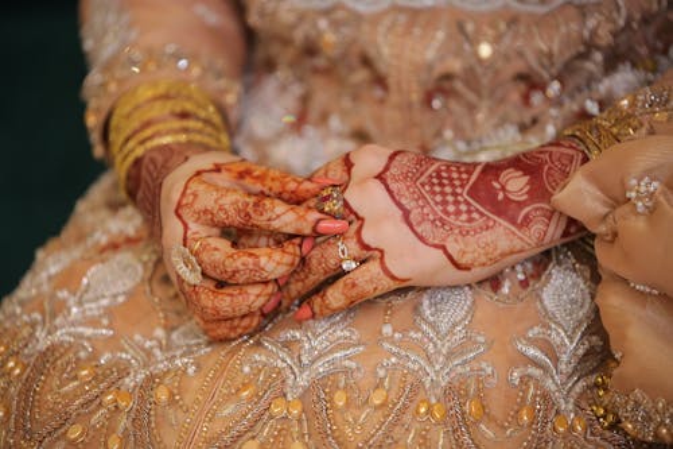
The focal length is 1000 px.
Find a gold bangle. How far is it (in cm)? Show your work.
Position in the image: (160, 123)
Edge pixels: (109, 136), (217, 109)
Size in pixels = √((217 - 109)² + (136 - 109)²) = 111 px
Actual size ≈ 6.3 cm
Distance = focal length · actual size / size in pixels = 1000 · 6.3 / 111 = 56.8 cm
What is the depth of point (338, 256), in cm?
47.1
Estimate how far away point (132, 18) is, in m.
0.606
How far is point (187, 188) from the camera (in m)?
0.495
